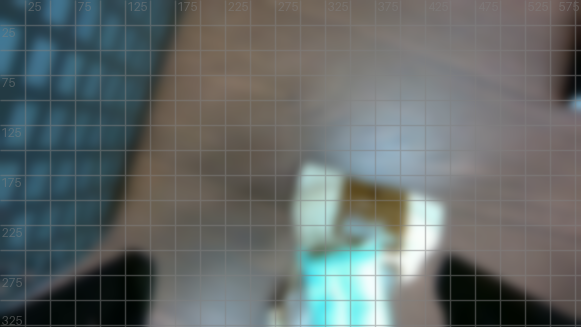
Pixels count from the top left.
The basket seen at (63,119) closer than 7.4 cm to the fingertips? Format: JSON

{"answer": false}

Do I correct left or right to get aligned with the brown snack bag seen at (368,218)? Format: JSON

{"answer": "right"}

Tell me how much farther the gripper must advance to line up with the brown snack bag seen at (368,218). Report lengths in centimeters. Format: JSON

{"answer_cm": 16.1}

